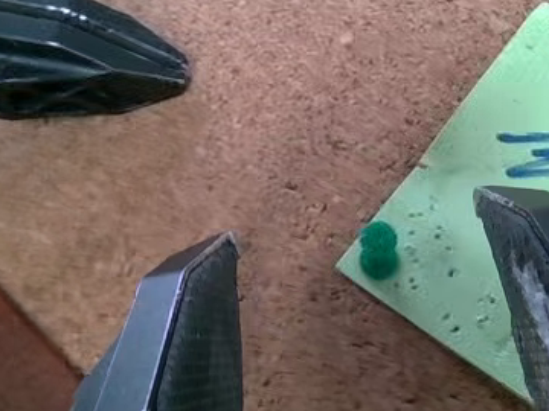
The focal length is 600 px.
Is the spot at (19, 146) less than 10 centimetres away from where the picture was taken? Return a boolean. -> False
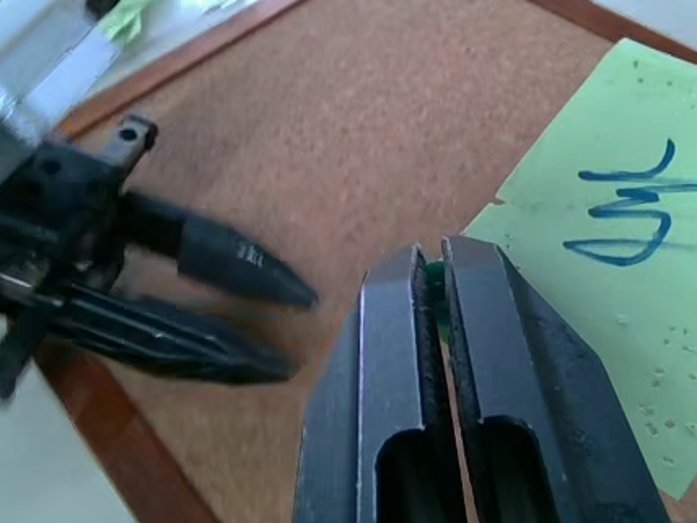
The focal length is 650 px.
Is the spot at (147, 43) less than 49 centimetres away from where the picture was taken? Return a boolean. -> True
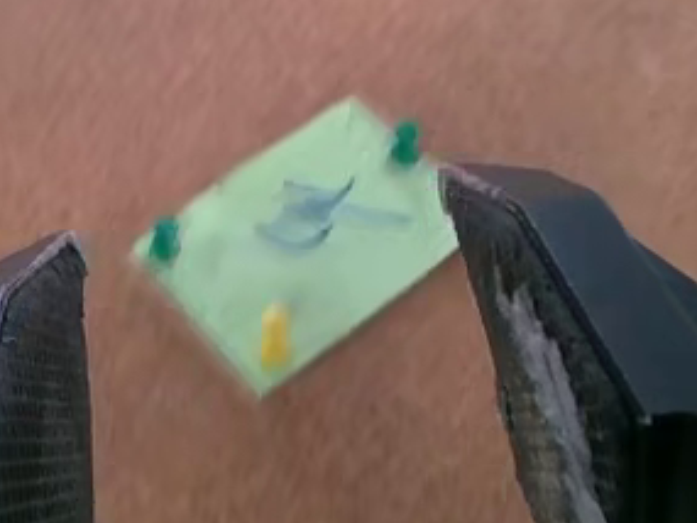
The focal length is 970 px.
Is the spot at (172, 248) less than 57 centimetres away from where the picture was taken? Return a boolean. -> True
